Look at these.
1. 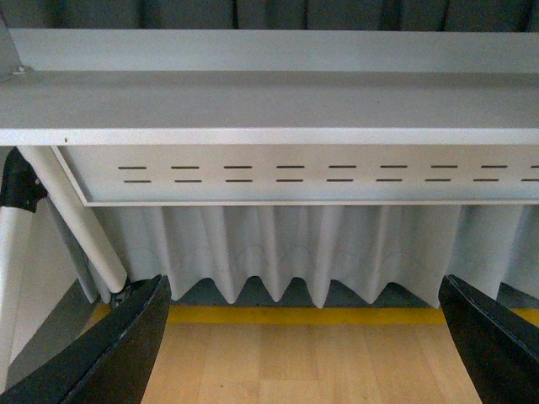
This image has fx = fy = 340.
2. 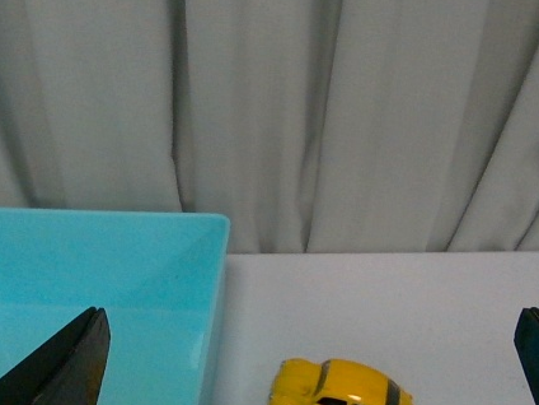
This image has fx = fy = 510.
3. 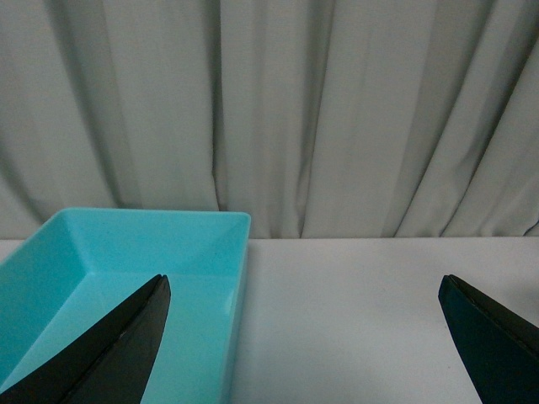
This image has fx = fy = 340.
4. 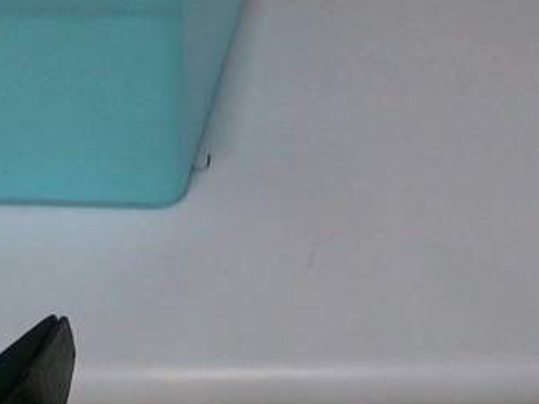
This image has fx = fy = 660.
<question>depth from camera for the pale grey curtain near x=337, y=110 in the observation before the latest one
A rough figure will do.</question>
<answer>41 centimetres</answer>
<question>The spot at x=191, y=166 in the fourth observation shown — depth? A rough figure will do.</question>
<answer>36 centimetres</answer>
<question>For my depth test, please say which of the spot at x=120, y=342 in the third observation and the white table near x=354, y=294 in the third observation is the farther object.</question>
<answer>the white table near x=354, y=294 in the third observation</answer>
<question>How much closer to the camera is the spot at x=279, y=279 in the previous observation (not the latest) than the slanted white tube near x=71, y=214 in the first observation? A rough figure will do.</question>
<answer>10 centimetres</answer>
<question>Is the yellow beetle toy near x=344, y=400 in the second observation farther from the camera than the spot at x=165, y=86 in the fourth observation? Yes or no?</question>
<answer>yes</answer>
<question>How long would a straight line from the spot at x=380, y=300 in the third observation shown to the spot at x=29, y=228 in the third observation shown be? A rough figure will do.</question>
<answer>53 centimetres</answer>
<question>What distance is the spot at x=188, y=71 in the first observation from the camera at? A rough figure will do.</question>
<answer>52 centimetres</answer>
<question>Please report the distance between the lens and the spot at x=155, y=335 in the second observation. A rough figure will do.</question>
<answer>44 centimetres</answer>
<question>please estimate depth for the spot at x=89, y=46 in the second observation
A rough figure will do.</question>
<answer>40 centimetres</answer>
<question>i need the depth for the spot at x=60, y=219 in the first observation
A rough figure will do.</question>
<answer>65 centimetres</answer>
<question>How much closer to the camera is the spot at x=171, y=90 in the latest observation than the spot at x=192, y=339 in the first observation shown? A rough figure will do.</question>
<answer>46 centimetres</answer>
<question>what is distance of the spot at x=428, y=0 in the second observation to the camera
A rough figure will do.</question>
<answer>39 centimetres</answer>
